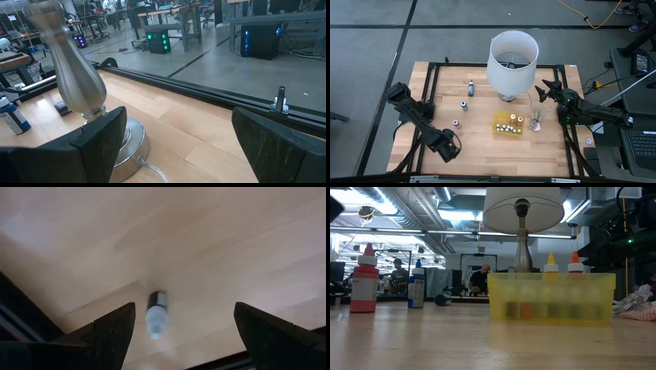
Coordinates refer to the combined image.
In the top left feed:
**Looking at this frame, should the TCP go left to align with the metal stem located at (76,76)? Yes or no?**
yes

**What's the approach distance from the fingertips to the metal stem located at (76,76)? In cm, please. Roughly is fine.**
11 cm

